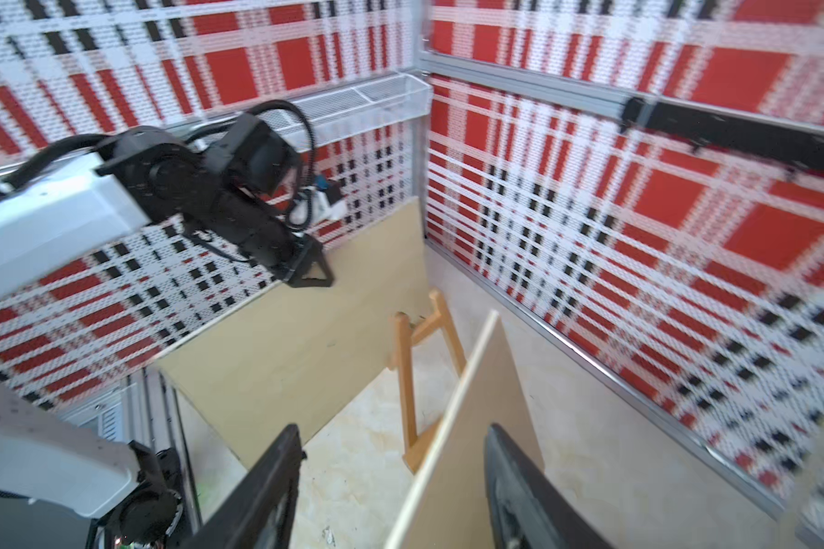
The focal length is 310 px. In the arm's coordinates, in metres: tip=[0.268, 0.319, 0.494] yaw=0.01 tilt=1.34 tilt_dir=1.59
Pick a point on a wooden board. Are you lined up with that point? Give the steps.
Wooden board: pixel (282, 363)
Spot straight below the gripper: below the image
Offset right in the image ≈ -0.171 m
Offset up in the image ≈ 0.232 m
Image right, in the arm's axes = (cos(yaw), sin(yaw)) = (cos(0.01), sin(0.01)) = (1.000, 0.010)
Image up, in the arm's axes = (-sin(yaw), cos(yaw)) = (-0.010, 1.000)
Move = offset right · image right + offset up · image up = -0.171 · (1.000, 0.010) + 0.232 · (-0.010, 1.000) = (-0.173, 0.230) m
Goal = tip + move = (0.268, 0.319) + (-0.173, 0.230) = (0.095, 0.549) m
Length of the move = √((-0.173)² + 0.230²) = 0.288 m
Lined up (within 0.02 m)? 0.288 ≥ 0.02, so no
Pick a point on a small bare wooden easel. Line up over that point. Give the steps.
Small bare wooden easel: pixel (410, 334)
Spot straight below the gripper: below the image
Offset right in the image ≈ 0.022 m
Offset up in the image ≈ 0.243 m
Image right, in the arm's axes = (cos(yaw), sin(yaw)) = (cos(0.01), sin(0.01)) = (1.000, 0.010)
Image up, in the arm's axes = (-sin(yaw), cos(yaw)) = (-0.010, 1.000)
Move = offset right · image right + offset up · image up = 0.022 · (1.000, 0.010) + 0.243 · (-0.010, 1.000) = (0.020, 0.243) m
Goal = tip + move = (0.268, 0.319) + (0.020, 0.243) = (0.288, 0.562) m
Length of the move = √(0.020² + 0.243²) = 0.244 m
Lined up already (within 0.02 m)? 0.244 ≥ 0.02, so no
